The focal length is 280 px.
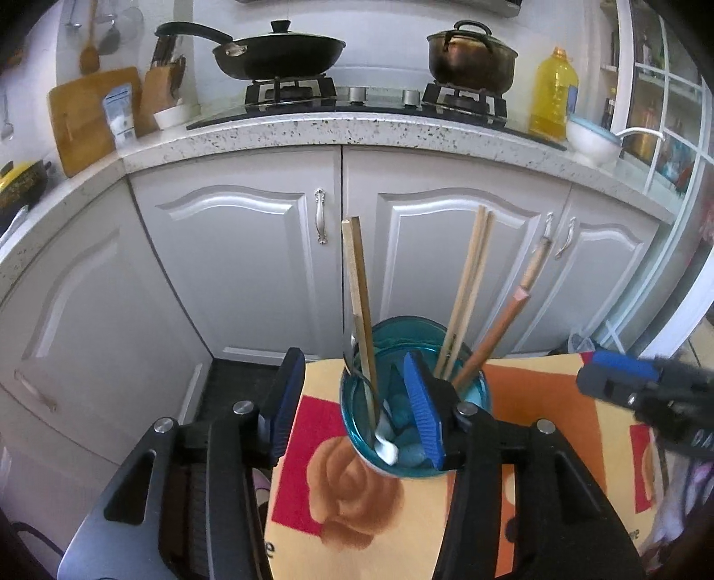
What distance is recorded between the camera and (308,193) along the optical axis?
0.43 m

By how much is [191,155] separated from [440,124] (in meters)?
0.40

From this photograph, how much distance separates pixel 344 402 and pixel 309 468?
138 mm

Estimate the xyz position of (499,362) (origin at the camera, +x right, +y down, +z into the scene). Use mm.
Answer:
(208, 100, 343)

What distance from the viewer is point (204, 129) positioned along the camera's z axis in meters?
0.36

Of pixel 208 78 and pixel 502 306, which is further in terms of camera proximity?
pixel 208 78

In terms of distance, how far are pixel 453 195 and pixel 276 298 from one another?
432mm

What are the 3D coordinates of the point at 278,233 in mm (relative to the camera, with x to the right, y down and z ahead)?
(-140, -109, 492)

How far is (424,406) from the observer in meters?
0.09

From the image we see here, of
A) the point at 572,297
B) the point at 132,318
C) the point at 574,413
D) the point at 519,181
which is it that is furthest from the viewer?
the point at 572,297

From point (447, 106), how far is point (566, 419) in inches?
26.70

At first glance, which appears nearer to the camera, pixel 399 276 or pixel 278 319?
pixel 399 276

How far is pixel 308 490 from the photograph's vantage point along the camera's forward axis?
23.0 cm

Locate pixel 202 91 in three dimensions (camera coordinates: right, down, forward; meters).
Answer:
(-0.550, -0.732, 0.693)

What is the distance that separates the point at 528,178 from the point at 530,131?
0.19m

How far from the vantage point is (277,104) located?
480 mm

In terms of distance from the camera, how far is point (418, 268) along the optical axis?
54.0cm

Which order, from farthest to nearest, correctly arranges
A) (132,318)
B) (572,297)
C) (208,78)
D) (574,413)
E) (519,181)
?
(208,78)
(572,297)
(132,318)
(519,181)
(574,413)

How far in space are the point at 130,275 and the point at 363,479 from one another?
22.61 inches

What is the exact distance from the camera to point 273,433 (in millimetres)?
70

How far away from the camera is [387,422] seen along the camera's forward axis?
0.21 m

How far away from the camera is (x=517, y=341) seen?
72.1cm

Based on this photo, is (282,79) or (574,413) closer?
(574,413)
